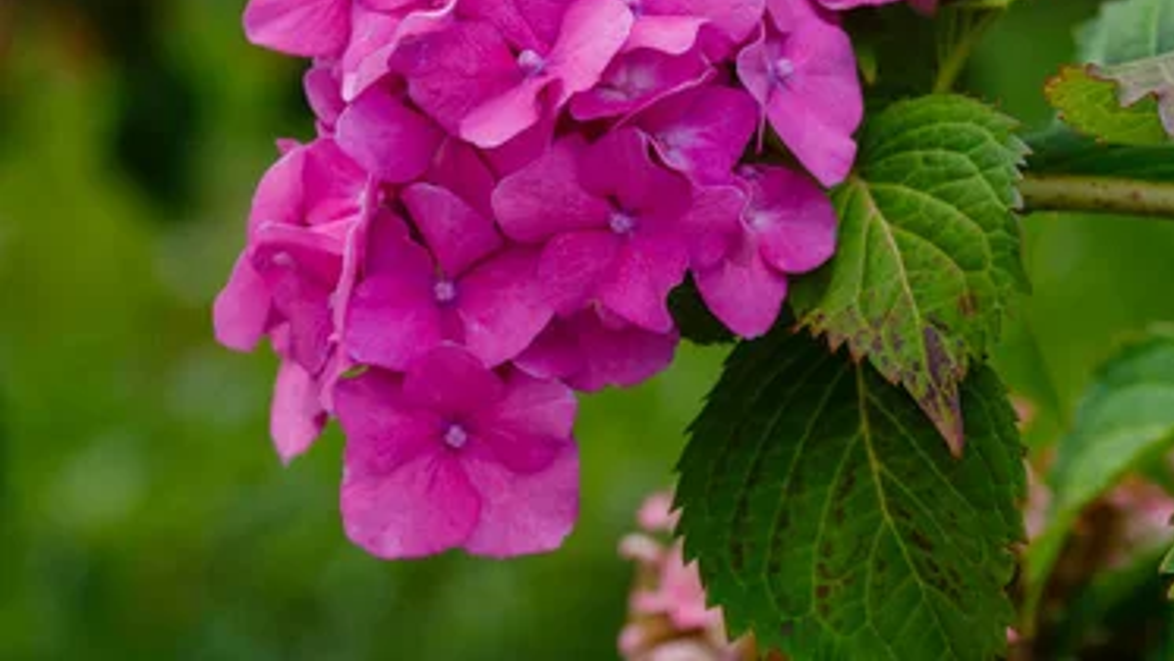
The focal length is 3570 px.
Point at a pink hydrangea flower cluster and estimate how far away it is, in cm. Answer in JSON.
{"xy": [596, 45], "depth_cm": 58.3}
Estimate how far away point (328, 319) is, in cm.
61.7
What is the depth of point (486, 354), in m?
0.597
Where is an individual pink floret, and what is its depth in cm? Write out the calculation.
Position in the image: (457, 457)
Opposite edges: (347, 448), (574, 470)
Apparent span = sqrt((574 - 347)^2 + (470 - 448)^2) = 228 px
Real span: about 3.9 cm
Depth = focal length * real span / apparent span = 3570 * 3.9 / 228 = 61.1 cm
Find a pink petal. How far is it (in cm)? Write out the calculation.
Position in the image: (599, 354)
Opposite edges: (520, 357), (675, 354)
Apparent span = sqrt((675 - 520)^2 + (357 - 354)^2) = 155 px
Real span: about 2.6 cm
Depth = focal length * real span / apparent span = 3570 * 2.6 / 155 = 59.9 cm
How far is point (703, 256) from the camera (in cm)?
60.0
